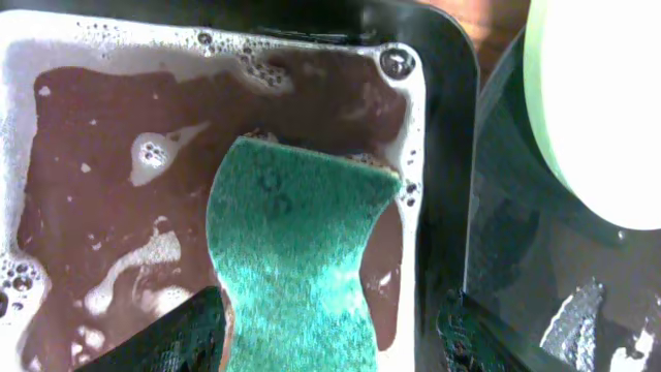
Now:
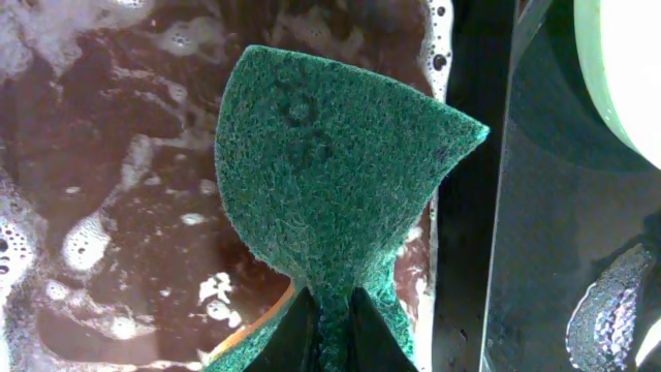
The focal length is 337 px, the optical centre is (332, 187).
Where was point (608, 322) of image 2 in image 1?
[572, 351]
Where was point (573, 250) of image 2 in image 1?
[537, 285]
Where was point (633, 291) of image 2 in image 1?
[591, 321]
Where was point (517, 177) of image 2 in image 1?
[486, 220]
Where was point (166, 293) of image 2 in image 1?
hidden
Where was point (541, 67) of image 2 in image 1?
[502, 128]
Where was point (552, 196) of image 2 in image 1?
[516, 237]
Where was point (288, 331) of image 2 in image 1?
on the gripper
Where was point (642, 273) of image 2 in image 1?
[598, 304]
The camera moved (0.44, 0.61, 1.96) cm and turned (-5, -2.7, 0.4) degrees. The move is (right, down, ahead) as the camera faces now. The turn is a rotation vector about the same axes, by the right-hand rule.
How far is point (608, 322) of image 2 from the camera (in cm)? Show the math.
Same point in image 1: (572, 351)
Lens distortion: small
Without the rotation = (572, 351) rotated by (5, 2.7, -0.4) degrees = (588, 319)
Parallax in x = 588 − 608 = -20 px
Pixels from centre = 588 − 332 = 256 px
Depth = (focal length × move right − pixels from centre × move ahead) / parallax = (337 × 0.44 − 256 × 1.96) / (-20) = (148.28 − 501.76) / (-20) = -353.48 / (-20) = 17.7 cm
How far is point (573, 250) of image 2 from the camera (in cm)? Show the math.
Same point in image 1: (537, 285)
Lens distortion: small
Without the rotation = (537, 285) rotated by (5, 2.7, -0.4) degrees = (555, 255)
Parallax in x = 555 − 573 = -18 px
Pixels from centre = 555 − 332 = 223 px
Depth = (focal length × move right − pixels from centre × move ahead) / parallax = (337 × 0.44 − 223 × 1.96) / (-18) = (148.28 − 437.08) / (-18) = -288.8 / (-18) = 16.0 cm
